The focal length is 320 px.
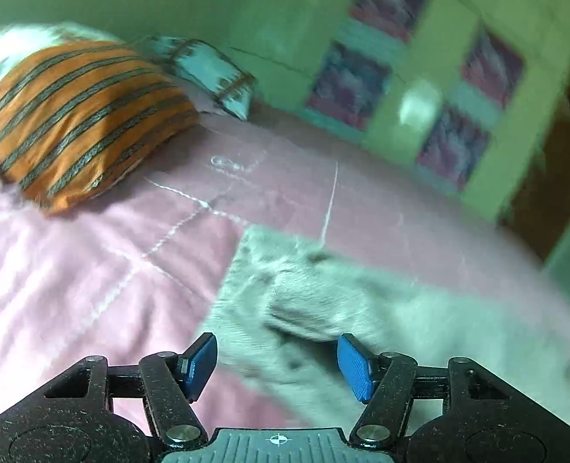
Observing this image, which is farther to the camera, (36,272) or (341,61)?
(341,61)

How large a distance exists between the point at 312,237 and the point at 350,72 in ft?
5.399

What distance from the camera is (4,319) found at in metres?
0.144

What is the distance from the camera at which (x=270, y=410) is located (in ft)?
0.570

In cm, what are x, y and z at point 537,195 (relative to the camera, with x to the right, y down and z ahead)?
(223.8, -38.6, 223.9)

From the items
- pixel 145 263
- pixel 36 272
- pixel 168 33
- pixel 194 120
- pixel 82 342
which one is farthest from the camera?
pixel 168 33

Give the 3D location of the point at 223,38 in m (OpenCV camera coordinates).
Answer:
(-0.343, -1.130, 1.630)

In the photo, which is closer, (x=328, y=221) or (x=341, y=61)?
(x=328, y=221)

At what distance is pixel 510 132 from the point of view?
1698 mm

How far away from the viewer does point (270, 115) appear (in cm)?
110.3

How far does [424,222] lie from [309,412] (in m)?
0.630

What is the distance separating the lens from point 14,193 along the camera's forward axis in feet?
0.770

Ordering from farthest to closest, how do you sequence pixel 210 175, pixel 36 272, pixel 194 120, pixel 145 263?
pixel 194 120 > pixel 210 175 > pixel 145 263 > pixel 36 272

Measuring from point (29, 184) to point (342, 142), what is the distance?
1.107 meters

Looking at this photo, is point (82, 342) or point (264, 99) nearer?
point (82, 342)

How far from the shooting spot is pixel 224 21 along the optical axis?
149.5 centimetres

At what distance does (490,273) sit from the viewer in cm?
64.7

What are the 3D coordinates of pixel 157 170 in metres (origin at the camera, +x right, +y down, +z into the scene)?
(-0.169, -0.085, 0.407)

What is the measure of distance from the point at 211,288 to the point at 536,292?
940 mm

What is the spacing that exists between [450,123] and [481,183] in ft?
1.511

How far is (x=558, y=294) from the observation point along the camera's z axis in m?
0.866

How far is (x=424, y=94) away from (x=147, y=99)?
5.892ft

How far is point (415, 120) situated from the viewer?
1.796 meters
